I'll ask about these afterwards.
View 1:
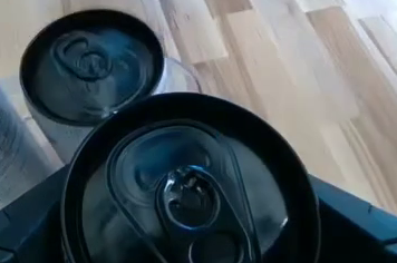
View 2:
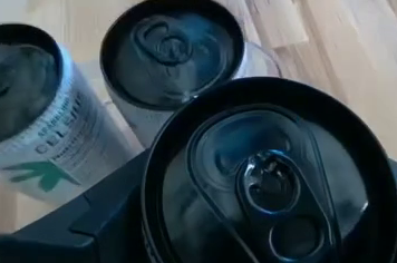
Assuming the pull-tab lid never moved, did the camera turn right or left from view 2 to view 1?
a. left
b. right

b

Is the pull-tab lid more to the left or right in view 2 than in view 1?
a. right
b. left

a

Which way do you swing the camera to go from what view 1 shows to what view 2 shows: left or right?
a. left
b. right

a

